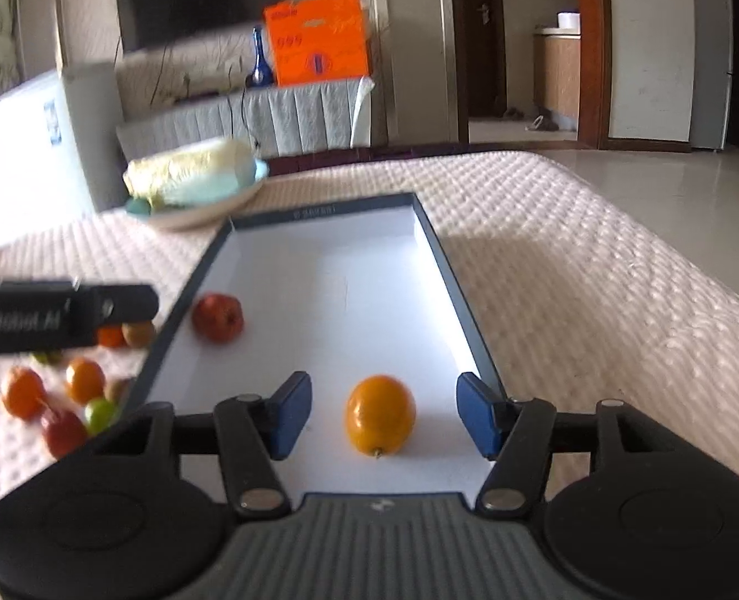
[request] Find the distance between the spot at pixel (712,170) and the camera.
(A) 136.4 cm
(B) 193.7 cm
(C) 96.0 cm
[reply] B
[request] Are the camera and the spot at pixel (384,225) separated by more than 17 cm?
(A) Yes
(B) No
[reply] A
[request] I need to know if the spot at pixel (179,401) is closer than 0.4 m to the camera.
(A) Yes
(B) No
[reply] A
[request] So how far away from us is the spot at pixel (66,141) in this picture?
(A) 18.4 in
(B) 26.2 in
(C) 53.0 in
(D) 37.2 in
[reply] C
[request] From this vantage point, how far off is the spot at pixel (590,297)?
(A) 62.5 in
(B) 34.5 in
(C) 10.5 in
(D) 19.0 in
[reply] C
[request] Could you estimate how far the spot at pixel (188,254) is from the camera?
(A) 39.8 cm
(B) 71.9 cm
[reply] A
